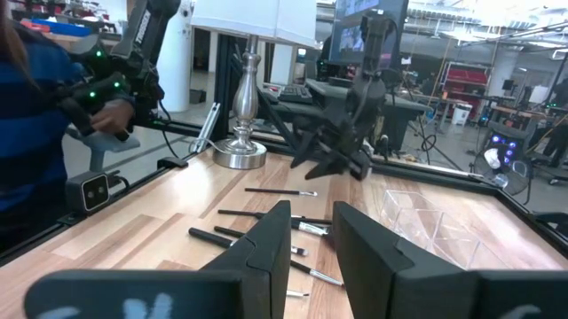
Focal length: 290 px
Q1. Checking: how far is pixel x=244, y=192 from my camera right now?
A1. Estimated at 53.4cm.

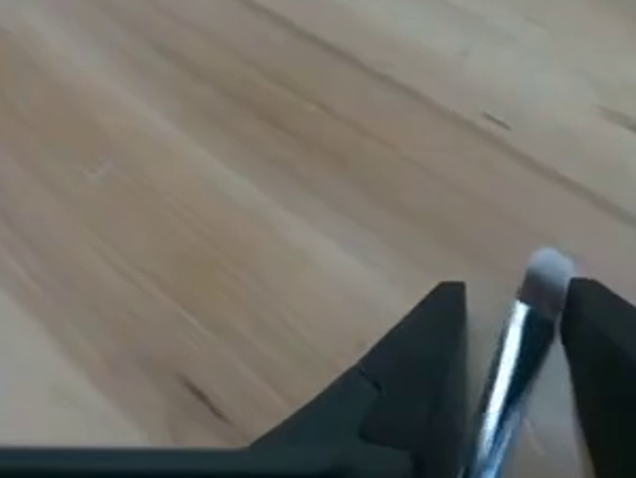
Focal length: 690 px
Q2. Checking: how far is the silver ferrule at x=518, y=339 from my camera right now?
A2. Estimated at 9.5cm.

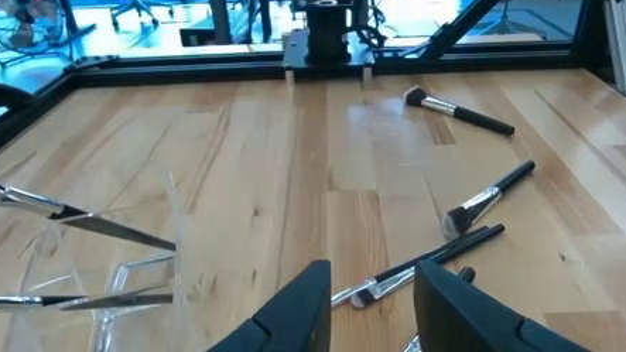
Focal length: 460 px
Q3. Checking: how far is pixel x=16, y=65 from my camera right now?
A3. Estimated at 345.4cm.

